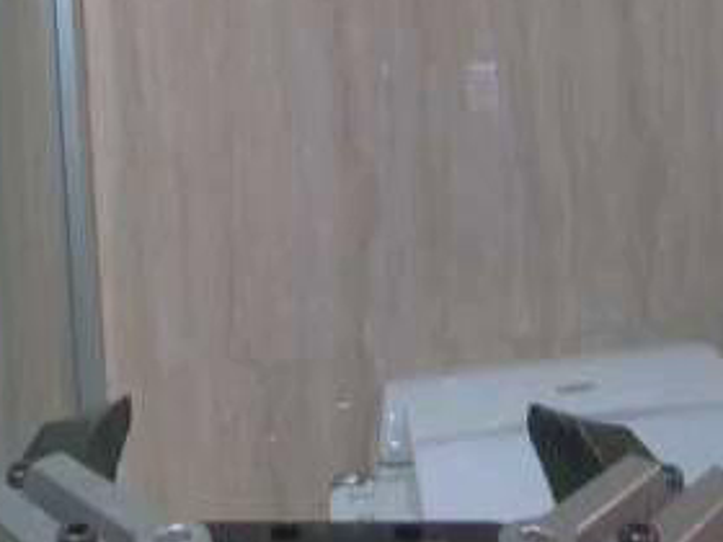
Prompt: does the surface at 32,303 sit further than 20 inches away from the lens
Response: yes

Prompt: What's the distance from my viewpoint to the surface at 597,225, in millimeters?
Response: It's about 987 millimeters away.

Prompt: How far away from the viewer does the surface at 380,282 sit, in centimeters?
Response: Somewhere near 98 centimeters.

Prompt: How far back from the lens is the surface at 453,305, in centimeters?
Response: Somewhere near 98 centimeters.

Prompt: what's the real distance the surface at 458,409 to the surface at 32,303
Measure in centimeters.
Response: My estimate is 47 centimeters.

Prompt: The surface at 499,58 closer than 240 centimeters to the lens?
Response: yes

